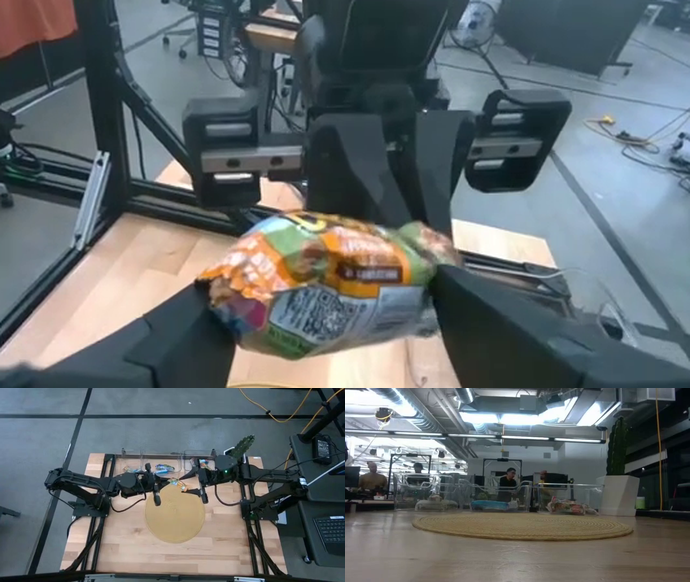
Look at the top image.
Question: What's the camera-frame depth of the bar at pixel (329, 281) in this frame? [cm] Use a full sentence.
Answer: The bar at pixel (329, 281) appears at a camera distance of 9.7 centimeters.

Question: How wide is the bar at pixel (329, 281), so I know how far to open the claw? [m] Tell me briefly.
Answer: Edge to edge, the bar at pixel (329, 281) spans 0.035 meters.

